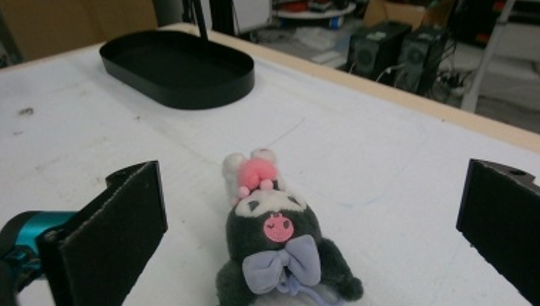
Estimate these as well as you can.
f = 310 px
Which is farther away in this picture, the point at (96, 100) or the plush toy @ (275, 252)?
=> The point at (96, 100)
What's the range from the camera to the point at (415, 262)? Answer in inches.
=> 8.9 in
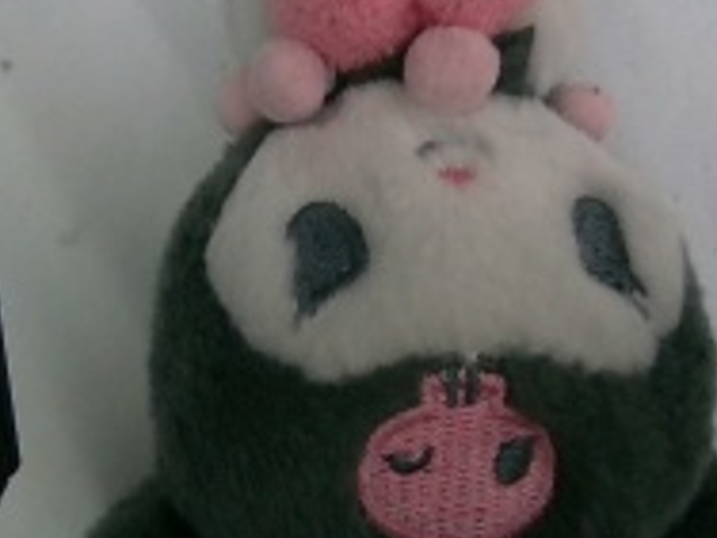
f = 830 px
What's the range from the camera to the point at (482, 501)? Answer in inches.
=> 3.1 in
